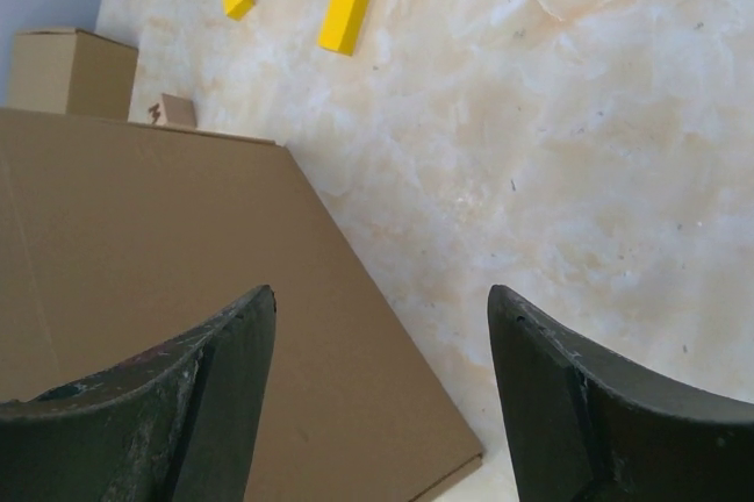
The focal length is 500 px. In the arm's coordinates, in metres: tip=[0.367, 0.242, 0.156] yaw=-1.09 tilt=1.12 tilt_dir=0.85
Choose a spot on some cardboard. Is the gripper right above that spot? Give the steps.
Cardboard: pixel (92, 226)
Spot straight below the gripper: (544, 295)
Offset right in the image: about -0.163 m
Offset up in the image: about 0.031 m
Image right, in the arm's axes = (cos(yaw), sin(yaw)) = (cos(-1.09), sin(-1.09)) = (0.462, -0.887)
Image up, in the arm's axes = (-sin(yaw), cos(yaw)) = (0.887, 0.462)
Move = offset right * image right + offset up * image up = -0.163 * (0.462, -0.887) + 0.031 * (0.887, 0.462) = (-0.048, 0.159) m
Goal = tip + move = (0.367, 0.242) + (-0.048, 0.159) = (0.319, 0.401) m
Length of the move = sqrt((-0.048)^2 + 0.159^2) = 0.166 m
Lined up (within 0.02 m)? 0.166 >= 0.02, so no
